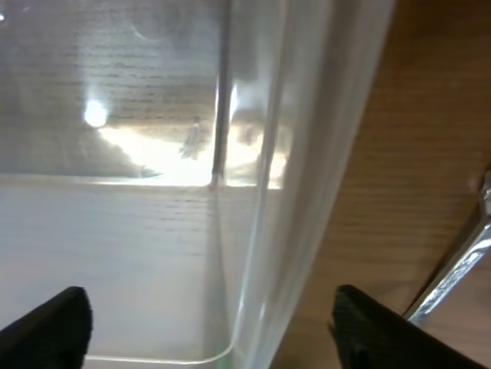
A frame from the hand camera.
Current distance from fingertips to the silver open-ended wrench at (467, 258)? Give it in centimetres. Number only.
16.2
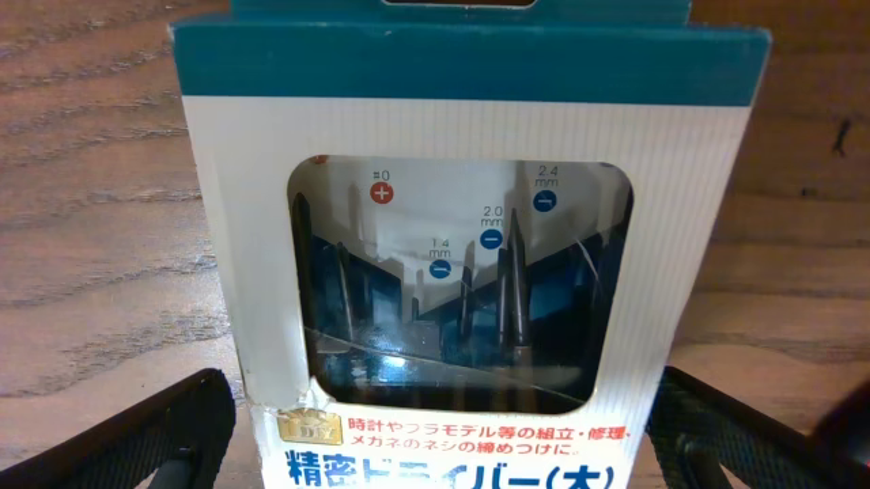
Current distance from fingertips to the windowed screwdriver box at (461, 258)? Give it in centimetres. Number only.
3.4
